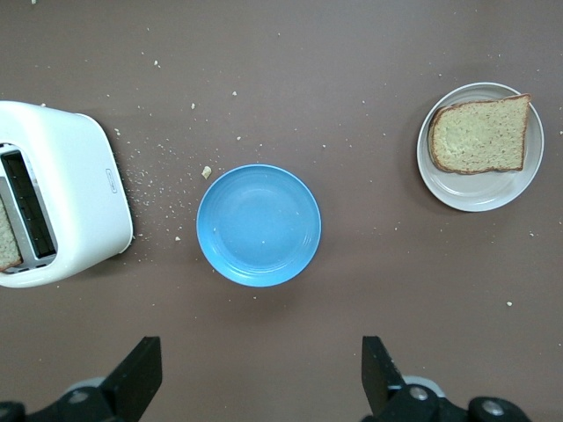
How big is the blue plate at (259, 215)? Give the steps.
Actual size ≈ 19.8 cm
Edges: (196, 225), (320, 225)
Size in pixels = 320 - 196 = 124 px
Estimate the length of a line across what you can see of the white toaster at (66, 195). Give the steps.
Actual size ≈ 22.6 cm
Edges: (66, 112), (66, 277)
Size in pixels = 277 - 112 = 165 px
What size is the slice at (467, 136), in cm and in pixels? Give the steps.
Actual size ≈ 13.9 cm
Edges: (429, 139), (524, 132)
Size in pixels = √((524 - 429)² + (139 - 132)²) = 95 px
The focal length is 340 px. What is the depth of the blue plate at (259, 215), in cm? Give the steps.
Depth = focal length × actual size / size in pixels = 340 × 19.8 / 124 = 54.3 cm
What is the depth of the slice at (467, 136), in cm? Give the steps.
Depth = focal length × actual size / size in pixels = 340 × 13.9 / 95 = 49.7 cm
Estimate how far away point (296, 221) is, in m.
0.557
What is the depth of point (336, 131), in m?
0.545
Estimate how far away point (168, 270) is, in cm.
57.9
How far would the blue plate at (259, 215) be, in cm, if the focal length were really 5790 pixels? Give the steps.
Depth = focal length × actual size / size in pixels = 5790 × 19.8 / 124 = 924.5 cm
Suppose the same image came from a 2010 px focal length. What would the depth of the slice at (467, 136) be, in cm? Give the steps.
Depth = focal length × actual size / size in pixels = 2010 × 13.9 / 95 = 294.1 cm
